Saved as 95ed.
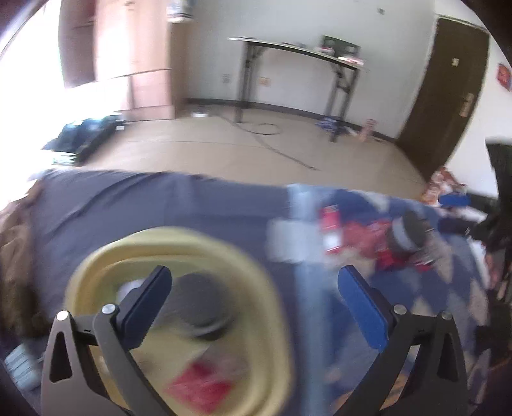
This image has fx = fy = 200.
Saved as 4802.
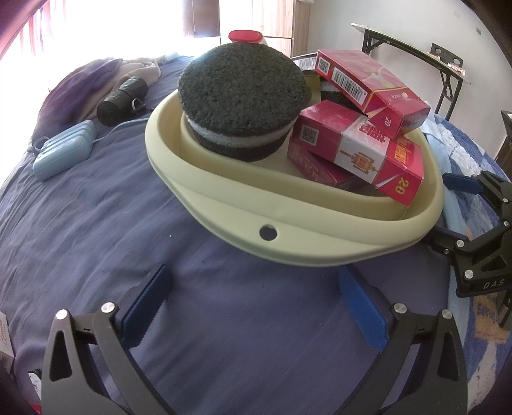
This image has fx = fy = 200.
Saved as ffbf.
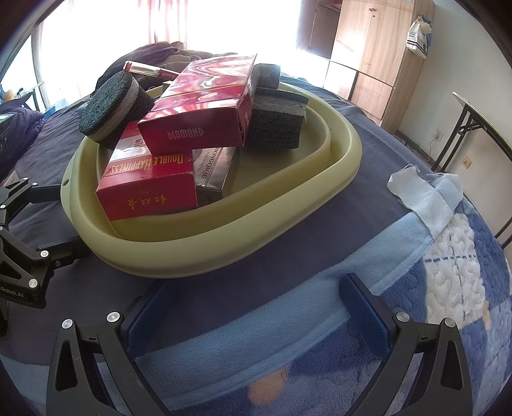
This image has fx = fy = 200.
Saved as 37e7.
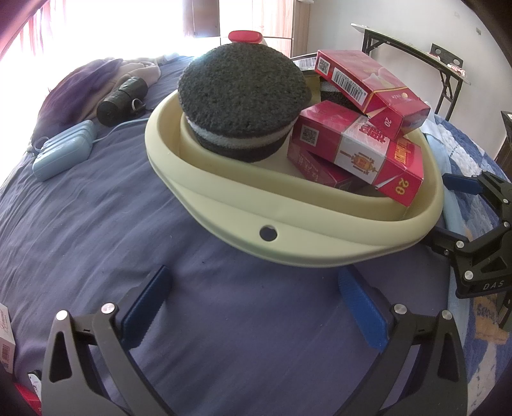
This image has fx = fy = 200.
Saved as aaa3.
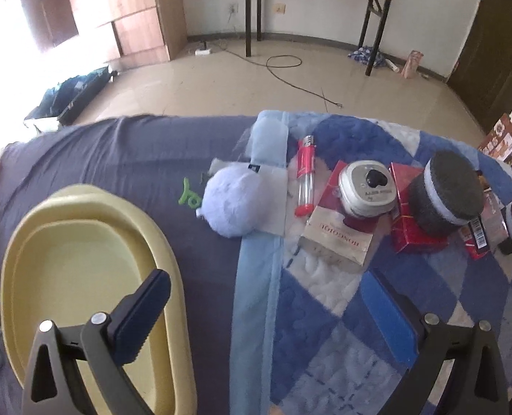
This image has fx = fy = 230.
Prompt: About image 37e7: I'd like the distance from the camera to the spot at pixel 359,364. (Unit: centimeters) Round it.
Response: 8

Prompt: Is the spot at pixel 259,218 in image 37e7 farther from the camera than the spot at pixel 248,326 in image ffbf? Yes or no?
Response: no

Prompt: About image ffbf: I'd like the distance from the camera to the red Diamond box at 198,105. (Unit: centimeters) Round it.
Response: 8

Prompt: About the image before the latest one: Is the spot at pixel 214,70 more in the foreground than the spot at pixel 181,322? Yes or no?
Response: yes

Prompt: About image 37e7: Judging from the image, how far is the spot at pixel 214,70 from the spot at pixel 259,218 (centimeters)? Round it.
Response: 7

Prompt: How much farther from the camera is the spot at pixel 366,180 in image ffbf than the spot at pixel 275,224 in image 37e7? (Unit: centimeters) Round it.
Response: 10

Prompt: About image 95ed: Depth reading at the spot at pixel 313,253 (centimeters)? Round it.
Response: 28

